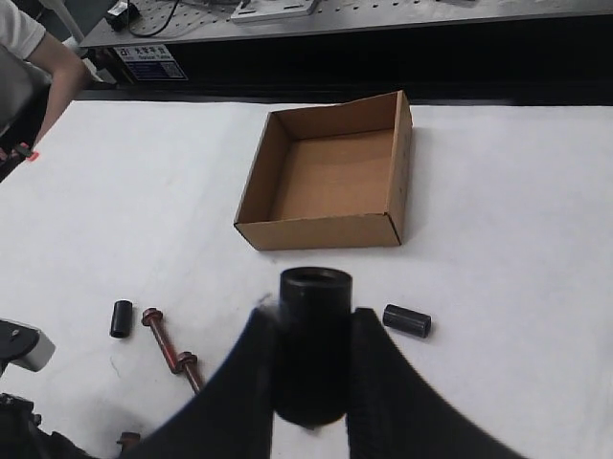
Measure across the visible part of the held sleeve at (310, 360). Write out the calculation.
Physical size: about 3.6 cm
Edge pixels: (307, 427), (316, 266)
Size in pixels = sqrt((316 - 307)^2 + (427 - 266)^2) = 161 px
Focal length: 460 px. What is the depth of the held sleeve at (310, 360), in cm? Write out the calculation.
Depth = focal length * physical size / size in pixels = 460 * 3.6 / 161 = 10.3 cm
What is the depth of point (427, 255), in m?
0.394
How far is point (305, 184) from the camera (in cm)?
49.1
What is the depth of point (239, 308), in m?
0.433
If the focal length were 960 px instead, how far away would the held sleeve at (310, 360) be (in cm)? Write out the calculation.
Depth = focal length * physical size / size in pixels = 960 * 3.6 / 161 = 21.5 cm
